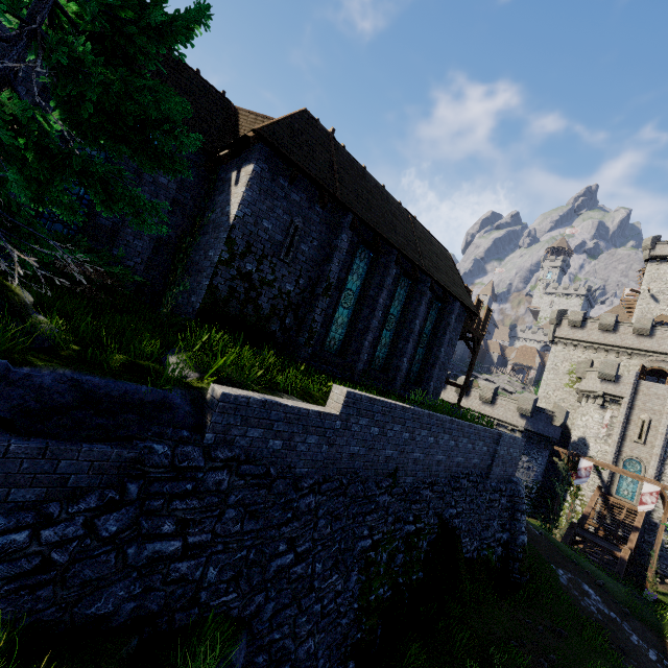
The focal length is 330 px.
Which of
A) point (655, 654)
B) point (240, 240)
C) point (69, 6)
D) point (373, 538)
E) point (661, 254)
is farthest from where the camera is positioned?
point (661, 254)

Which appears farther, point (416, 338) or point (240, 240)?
point (416, 338)

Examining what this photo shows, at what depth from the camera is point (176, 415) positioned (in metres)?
5.59

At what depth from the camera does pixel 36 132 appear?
4496mm

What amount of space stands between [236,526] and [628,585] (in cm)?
2901

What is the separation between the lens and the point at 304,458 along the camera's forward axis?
24.0ft

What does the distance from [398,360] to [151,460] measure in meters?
12.5

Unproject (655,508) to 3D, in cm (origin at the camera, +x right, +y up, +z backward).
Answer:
(2829, -1536, -2934)

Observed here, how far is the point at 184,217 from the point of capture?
11.9 metres

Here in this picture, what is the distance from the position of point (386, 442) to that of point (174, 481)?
559cm

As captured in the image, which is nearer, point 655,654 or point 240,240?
point 240,240

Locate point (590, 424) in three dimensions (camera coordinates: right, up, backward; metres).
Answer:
(26.47, -9.33, -34.50)

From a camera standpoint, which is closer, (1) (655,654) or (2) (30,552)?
(2) (30,552)

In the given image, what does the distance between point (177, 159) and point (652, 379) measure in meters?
64.7

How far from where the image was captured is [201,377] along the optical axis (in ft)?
22.6

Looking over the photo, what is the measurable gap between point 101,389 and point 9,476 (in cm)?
137

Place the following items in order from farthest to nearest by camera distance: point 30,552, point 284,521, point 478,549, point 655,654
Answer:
1. point 655,654
2. point 478,549
3. point 284,521
4. point 30,552

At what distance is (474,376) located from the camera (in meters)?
77.2

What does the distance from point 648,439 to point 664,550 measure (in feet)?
29.6

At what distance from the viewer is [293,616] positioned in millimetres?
7066

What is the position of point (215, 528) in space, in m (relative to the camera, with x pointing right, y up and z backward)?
(-2.09, -3.43, -5.88)

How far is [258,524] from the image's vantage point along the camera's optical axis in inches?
257

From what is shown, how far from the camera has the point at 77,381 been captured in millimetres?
4754
